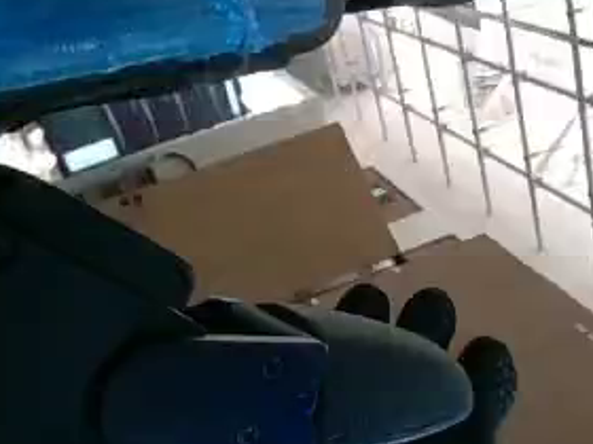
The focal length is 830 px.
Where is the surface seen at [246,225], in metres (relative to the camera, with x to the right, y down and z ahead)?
(-0.245, 0.013, 4.229)

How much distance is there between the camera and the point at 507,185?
4.57 m

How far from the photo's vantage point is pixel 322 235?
3.99 meters

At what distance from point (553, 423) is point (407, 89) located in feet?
10.33

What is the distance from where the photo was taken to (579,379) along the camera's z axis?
282.8cm

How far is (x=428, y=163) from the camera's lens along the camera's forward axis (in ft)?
17.07

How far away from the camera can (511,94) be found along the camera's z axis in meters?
4.47

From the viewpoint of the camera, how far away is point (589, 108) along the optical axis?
12.727ft

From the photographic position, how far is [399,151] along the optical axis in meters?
5.43

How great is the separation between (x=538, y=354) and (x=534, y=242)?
3.955 ft

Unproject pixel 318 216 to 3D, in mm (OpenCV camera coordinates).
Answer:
(115, -29, 4137)

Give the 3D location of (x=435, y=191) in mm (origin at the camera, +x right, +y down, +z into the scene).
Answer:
(814, -181, 4823)

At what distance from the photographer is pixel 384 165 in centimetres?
528.1

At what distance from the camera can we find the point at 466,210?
456.6cm
